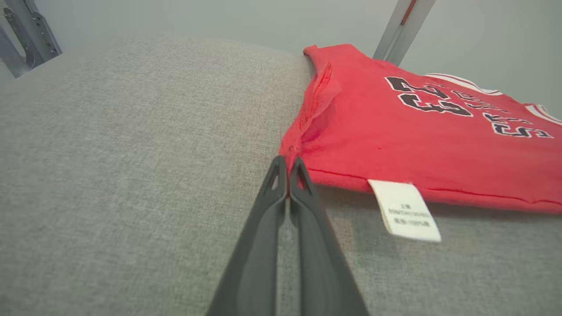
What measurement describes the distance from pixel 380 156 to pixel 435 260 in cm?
6.8

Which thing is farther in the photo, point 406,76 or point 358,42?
point 358,42

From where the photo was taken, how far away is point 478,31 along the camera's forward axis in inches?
19.68

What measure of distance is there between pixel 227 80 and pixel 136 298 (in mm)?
188

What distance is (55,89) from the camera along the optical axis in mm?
184

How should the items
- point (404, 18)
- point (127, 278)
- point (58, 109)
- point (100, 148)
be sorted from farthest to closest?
point (404, 18) > point (58, 109) > point (100, 148) > point (127, 278)

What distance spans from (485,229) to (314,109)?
0.14 m

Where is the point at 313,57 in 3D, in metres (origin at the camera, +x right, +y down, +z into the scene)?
(0.043, -0.118, 0.272)

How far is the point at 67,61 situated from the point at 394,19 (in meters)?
0.63

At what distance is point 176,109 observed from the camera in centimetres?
17.8

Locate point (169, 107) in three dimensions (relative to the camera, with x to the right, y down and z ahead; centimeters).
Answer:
(-9.2, -3.6, 17.9)

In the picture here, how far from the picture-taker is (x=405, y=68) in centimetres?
59.1

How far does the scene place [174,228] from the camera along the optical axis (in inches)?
4.53

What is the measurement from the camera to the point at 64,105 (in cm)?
16.9

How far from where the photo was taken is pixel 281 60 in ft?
0.90

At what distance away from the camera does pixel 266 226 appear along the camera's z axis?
0.07 metres

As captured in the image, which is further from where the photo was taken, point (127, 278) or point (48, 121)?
point (48, 121)

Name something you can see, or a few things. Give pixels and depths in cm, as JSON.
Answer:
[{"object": "label", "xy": [405, 210], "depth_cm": 9.9}]
